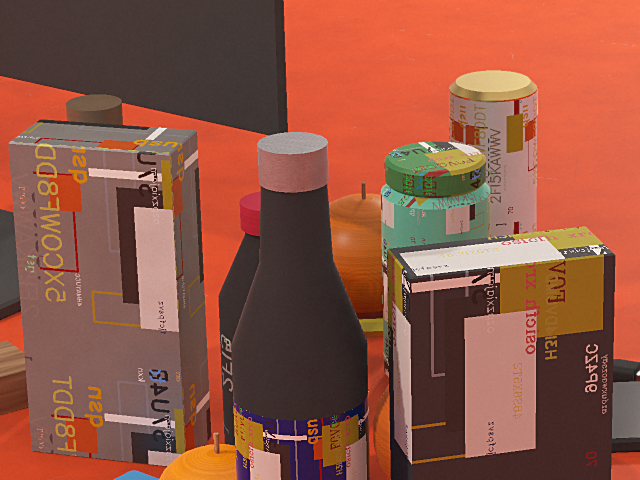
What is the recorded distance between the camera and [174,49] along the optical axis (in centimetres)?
131.3

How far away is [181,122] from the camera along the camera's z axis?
178.2cm

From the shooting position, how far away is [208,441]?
1254 millimetres

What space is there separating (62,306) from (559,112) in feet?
2.19

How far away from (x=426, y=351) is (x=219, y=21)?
0.35 meters

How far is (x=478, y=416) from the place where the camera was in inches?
39.83

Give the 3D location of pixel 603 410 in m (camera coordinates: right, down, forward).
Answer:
(0.125, 0.075, 1.026)

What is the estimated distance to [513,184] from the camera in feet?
4.59

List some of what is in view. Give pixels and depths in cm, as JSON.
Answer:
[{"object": "box", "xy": [111, 290], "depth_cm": 119.8}]

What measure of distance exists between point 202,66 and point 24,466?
0.806 ft

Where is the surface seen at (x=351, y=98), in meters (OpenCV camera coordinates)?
(0.025, -0.111, 1.829)

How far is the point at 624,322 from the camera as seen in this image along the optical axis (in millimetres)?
1393

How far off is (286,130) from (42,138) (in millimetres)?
158

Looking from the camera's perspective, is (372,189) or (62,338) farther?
(372,189)

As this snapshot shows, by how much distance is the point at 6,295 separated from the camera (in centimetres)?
143.2

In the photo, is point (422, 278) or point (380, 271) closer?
point (422, 278)

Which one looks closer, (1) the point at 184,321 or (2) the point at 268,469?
(2) the point at 268,469

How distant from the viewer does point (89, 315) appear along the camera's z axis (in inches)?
47.53
